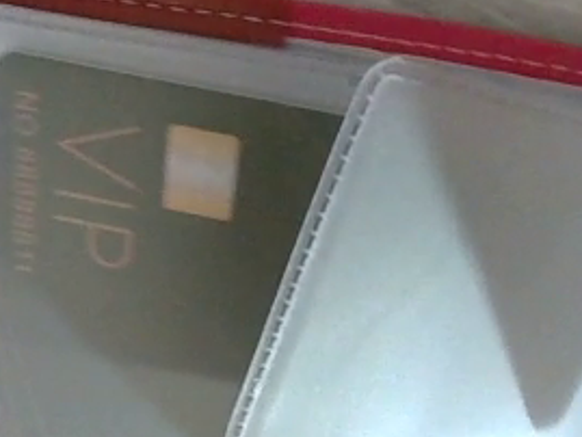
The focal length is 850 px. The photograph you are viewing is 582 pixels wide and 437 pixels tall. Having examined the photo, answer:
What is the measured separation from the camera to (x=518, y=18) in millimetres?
96

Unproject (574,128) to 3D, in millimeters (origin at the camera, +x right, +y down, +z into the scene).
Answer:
(33, -10, 94)

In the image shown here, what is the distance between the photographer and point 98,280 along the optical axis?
11.9 cm

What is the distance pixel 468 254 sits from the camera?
101 mm

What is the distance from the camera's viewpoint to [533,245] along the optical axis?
99 millimetres

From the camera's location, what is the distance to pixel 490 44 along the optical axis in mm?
97

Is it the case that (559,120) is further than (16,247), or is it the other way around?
(16,247)

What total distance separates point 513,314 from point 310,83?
3.8 cm

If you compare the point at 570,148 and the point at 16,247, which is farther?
the point at 16,247

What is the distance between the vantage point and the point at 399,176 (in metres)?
0.100

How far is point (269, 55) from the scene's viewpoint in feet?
0.336

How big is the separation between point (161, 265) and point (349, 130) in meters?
0.033

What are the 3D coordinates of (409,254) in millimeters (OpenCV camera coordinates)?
(15, 4, 103)

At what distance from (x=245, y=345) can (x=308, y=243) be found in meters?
0.019

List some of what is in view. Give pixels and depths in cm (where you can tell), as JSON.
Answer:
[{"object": "clear sleeve", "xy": [472, 284]}, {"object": "credit card", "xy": [117, 243], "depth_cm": 11.6}]

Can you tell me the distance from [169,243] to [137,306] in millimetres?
11

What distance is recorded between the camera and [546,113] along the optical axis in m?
0.094
